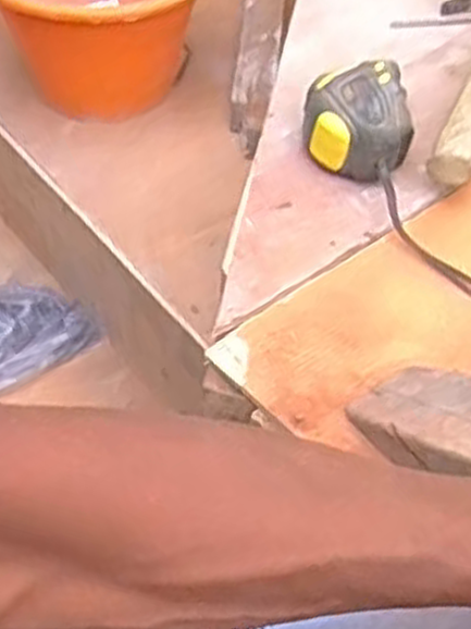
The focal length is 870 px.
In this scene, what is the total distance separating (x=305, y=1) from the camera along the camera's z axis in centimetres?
80.0

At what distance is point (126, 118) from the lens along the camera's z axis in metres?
1.011

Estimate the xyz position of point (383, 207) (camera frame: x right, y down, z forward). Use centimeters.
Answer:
(10.8, -7.6, 64.3)

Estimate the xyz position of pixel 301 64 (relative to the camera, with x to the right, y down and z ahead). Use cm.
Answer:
(5.5, -20.3, 74.8)

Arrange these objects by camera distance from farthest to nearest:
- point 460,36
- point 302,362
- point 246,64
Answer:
point 246,64 > point 460,36 > point 302,362

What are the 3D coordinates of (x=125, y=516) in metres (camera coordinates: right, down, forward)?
(-0.034, 0.062, 0.260)

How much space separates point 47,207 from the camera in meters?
0.967

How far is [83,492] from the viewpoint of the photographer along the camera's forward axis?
0.257 meters

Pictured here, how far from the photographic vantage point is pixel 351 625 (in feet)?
1.363

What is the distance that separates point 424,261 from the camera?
0.616 m

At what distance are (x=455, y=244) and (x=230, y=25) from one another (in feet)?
1.853

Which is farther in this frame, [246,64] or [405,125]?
[246,64]

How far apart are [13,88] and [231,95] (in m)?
0.247

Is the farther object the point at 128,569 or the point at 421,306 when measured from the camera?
the point at 421,306

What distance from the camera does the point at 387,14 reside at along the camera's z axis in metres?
0.794

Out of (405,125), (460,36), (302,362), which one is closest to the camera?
(302,362)

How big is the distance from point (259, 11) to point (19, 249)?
406mm

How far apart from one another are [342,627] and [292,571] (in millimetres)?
165

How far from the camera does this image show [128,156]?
976mm

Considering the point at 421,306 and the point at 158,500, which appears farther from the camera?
the point at 421,306

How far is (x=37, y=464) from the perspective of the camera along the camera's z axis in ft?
0.836

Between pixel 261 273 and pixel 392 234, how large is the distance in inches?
4.10

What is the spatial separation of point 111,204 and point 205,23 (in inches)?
12.12
